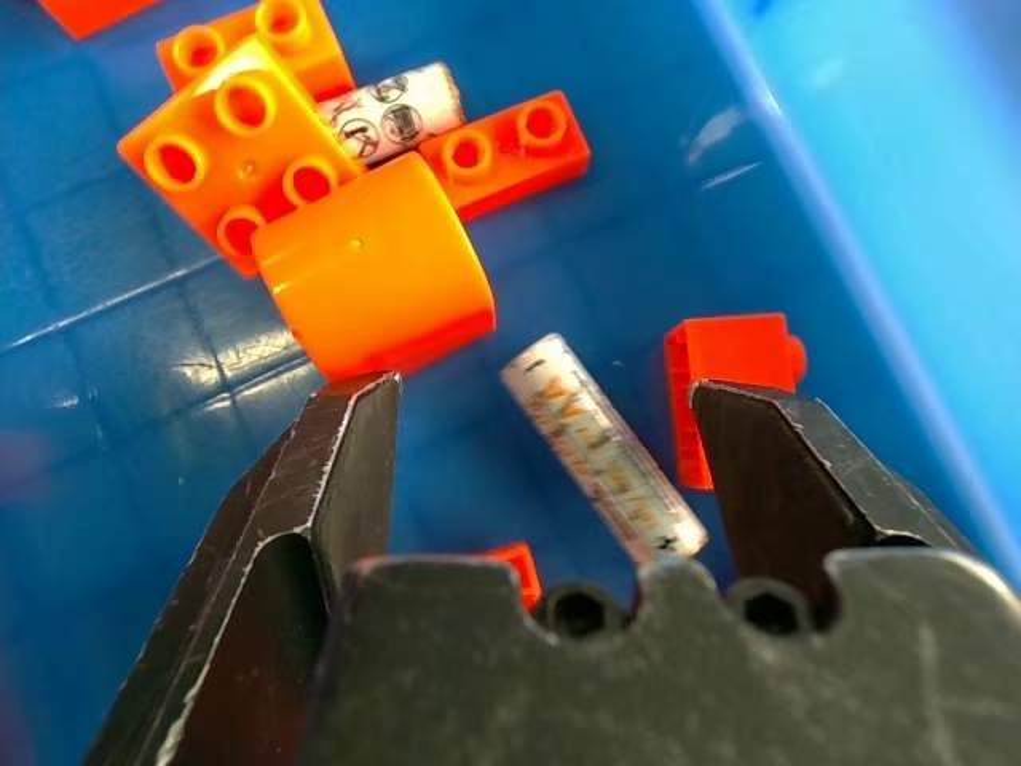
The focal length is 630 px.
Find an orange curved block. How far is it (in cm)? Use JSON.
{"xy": [377, 272], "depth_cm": 9.8}
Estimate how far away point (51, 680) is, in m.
0.110
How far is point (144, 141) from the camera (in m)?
0.105
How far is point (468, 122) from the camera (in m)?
0.132
